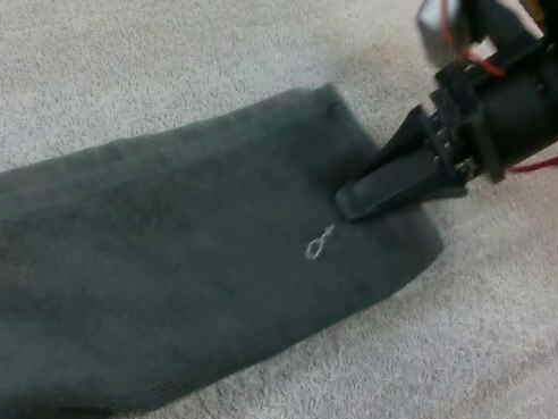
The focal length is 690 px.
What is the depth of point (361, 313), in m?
0.408
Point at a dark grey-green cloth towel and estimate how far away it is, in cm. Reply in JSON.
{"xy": [74, 290], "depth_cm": 34.3}
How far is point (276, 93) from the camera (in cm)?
45.3
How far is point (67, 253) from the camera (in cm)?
34.8
